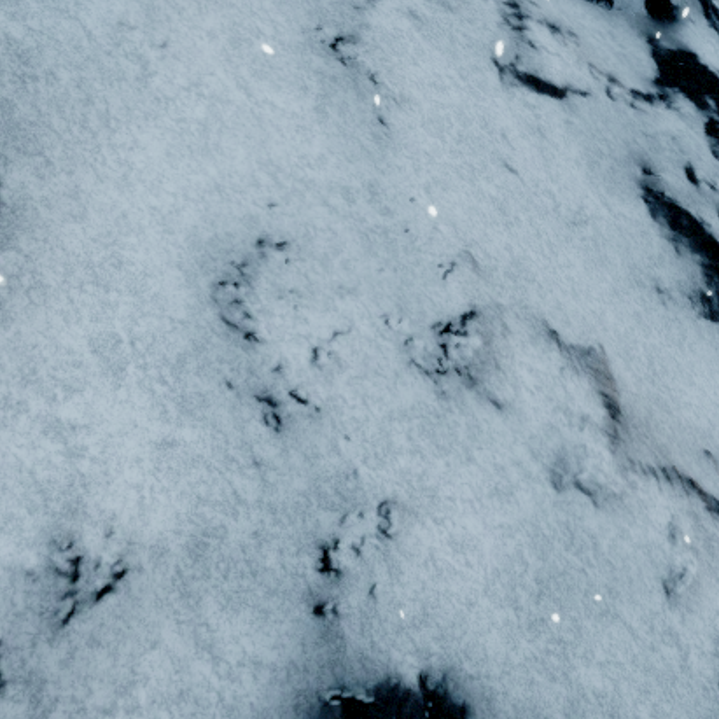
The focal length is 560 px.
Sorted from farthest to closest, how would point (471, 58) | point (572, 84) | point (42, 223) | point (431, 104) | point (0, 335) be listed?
point (572, 84)
point (471, 58)
point (431, 104)
point (42, 223)
point (0, 335)

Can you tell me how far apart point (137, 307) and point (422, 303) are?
6.49ft

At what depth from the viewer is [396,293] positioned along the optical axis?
13.3 ft

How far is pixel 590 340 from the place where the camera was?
4.92m

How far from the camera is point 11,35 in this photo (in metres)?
3.41

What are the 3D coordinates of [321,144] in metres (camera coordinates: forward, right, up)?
(4.41, -0.31, 1.73)

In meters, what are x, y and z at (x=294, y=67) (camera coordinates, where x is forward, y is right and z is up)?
(4.62, -0.55, 2.48)

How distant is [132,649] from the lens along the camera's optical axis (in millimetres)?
2672

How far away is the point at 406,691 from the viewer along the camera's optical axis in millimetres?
3012

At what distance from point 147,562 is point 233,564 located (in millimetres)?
432

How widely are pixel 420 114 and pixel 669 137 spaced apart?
11.8 feet

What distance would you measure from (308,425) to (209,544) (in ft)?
2.83

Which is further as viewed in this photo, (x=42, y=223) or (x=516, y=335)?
(x=516, y=335)

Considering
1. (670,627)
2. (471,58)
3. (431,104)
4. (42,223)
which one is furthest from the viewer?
(471,58)

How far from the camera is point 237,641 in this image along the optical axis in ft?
9.43

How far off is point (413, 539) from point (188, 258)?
7.27 feet

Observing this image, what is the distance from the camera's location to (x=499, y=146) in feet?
17.8

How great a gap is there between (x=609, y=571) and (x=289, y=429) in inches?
95.4

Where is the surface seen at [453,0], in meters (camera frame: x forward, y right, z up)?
(6.03, 1.03, 3.96)

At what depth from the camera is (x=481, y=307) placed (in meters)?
4.37

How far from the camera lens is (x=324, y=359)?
3.59 metres

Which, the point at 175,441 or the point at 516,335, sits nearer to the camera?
the point at 175,441

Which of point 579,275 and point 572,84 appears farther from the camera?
point 572,84
